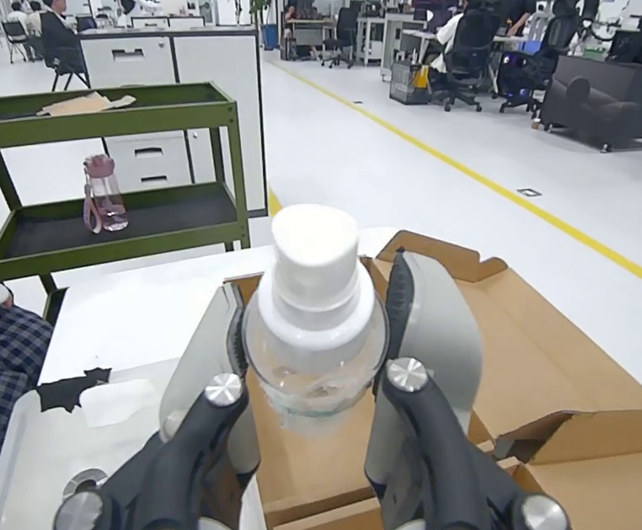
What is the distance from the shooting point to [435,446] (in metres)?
0.073

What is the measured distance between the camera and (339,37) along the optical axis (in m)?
5.769

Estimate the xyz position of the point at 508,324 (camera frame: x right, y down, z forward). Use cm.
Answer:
(26.5, 8.6, 56.3)

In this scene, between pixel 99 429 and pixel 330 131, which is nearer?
pixel 99 429

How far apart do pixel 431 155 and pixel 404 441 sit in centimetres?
316.5

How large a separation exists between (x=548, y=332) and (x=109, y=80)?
6.146 ft

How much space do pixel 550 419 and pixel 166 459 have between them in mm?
347

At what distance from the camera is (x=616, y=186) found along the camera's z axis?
264.0 centimetres

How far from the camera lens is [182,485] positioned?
0.067m

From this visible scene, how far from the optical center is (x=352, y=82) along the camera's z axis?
5331mm

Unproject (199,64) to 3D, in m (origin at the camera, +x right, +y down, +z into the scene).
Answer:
(-0.542, -0.873, 1.792)

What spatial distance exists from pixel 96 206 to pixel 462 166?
94.70 inches

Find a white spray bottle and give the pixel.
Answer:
(315, 261)

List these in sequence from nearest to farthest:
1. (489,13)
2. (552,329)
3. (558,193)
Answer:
(552,329) → (558,193) → (489,13)

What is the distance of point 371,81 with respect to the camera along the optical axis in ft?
17.573

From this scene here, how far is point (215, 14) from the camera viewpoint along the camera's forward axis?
5.907 metres

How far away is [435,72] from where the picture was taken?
420.9cm
